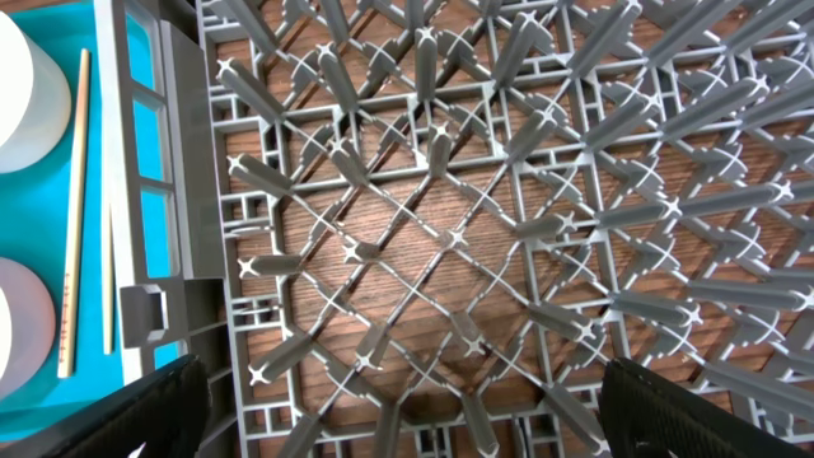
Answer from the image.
- If the gripper were to line up with the chopsticks at pixel (75, 216), would it shift left or right?
- Left
- would 10 cm of forward travel leave the gripper short of the chopsticks at pixel (75, 216)
(yes/no)
- Yes
